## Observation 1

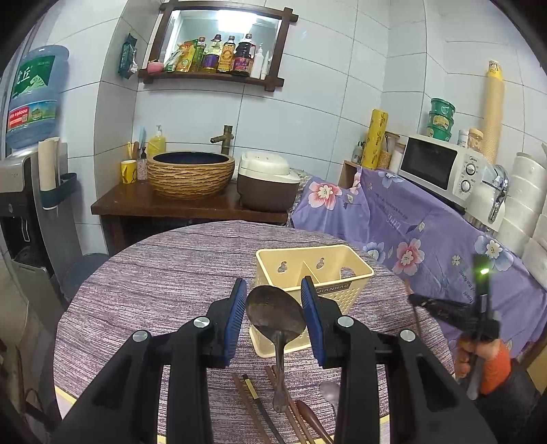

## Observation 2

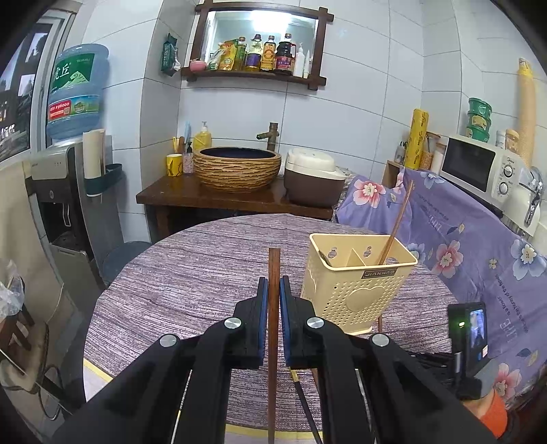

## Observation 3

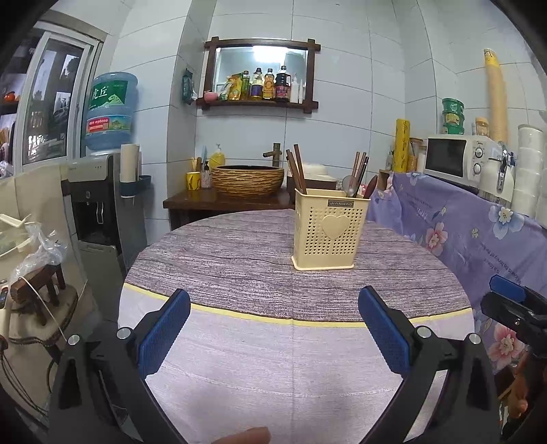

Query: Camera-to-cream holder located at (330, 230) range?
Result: 39.2 cm
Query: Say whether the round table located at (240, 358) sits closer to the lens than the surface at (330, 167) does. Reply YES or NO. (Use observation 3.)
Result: YES
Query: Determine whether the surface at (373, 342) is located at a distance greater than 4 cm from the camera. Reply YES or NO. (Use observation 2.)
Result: YES
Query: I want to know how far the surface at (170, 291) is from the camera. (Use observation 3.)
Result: 31.9 cm
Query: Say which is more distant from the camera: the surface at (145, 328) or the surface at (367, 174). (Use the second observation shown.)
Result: the surface at (367, 174)
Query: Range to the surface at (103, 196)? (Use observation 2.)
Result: 66.0 cm
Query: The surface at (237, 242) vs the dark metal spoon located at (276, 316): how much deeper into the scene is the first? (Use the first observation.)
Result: 44.1 cm
